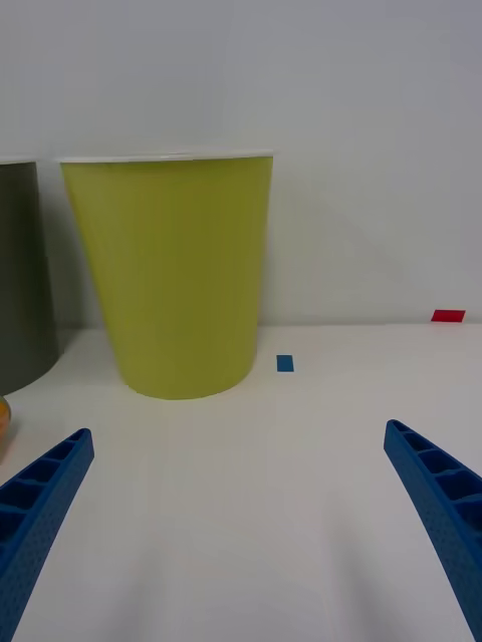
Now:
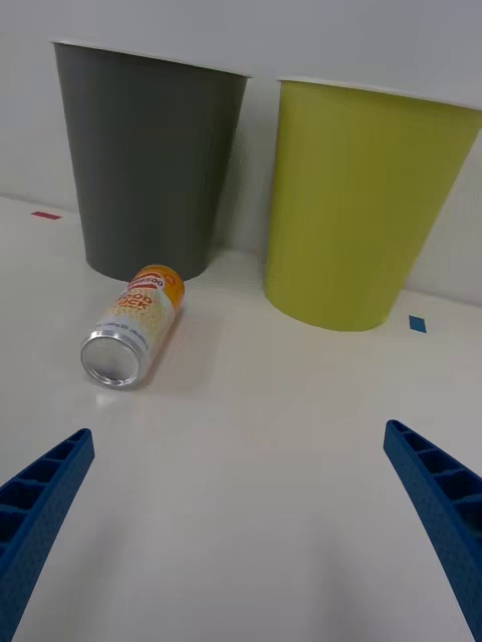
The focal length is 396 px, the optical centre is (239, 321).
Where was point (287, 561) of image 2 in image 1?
out of view
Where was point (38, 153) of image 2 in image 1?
out of view
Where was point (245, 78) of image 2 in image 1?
[31, 164]
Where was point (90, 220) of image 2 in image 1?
out of view
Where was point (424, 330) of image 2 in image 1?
[292, 369]
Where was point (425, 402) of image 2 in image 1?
[289, 459]
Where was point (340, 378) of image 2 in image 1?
[198, 458]
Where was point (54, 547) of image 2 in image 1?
out of view
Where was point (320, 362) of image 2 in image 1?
[177, 444]
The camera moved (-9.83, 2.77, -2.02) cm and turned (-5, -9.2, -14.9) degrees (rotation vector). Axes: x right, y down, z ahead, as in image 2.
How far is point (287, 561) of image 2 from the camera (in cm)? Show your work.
In image 1: out of view, so can't triangulate
Depth ≈ 21.2 cm
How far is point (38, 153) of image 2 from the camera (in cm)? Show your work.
In image 1: out of view, so can't triangulate
Depth ≈ 60.1 cm
